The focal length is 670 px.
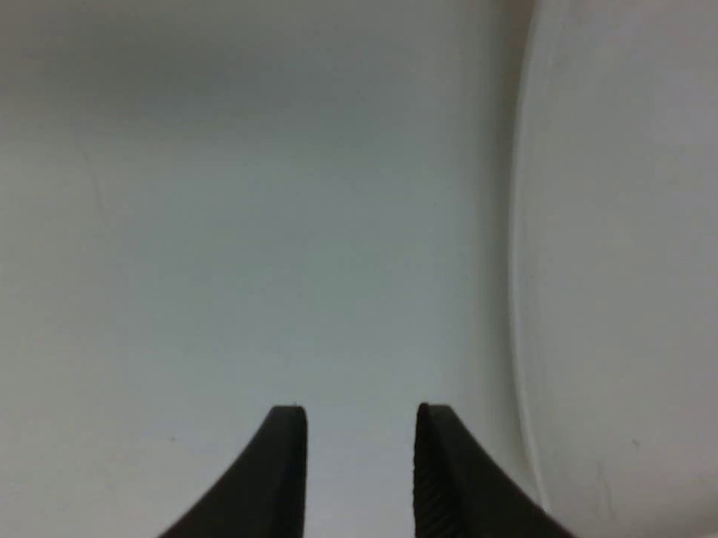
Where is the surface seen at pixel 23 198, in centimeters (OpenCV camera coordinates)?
(-9.0, -1.9, 17.9)

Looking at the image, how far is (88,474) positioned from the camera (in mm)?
191

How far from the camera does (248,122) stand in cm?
20.1

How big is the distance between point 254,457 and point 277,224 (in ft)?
0.397

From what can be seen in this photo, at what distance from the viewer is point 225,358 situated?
0.204m

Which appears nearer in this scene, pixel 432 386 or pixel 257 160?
pixel 257 160

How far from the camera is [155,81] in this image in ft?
0.622

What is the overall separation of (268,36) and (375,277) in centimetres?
8.1

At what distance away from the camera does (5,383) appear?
181 mm

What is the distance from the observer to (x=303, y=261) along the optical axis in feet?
0.693

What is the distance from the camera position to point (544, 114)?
0.786ft

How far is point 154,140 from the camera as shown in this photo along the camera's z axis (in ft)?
0.625

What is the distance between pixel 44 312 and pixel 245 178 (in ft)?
0.223

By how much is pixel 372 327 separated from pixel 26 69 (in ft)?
0.412

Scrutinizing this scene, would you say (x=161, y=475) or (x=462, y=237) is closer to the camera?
(x=161, y=475)

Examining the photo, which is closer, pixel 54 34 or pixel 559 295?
pixel 54 34

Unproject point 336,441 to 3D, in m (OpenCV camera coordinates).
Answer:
(-0.007, 0.057, 0.221)

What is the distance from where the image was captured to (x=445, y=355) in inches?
9.22

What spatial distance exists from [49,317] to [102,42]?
7.7cm

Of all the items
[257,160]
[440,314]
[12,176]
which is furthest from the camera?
[440,314]

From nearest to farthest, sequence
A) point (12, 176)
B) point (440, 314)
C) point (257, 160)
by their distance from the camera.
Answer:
point (12, 176)
point (257, 160)
point (440, 314)

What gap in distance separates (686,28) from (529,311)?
124 millimetres

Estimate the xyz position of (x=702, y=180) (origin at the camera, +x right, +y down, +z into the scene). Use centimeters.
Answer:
(13.5, -3.5, 27.2)
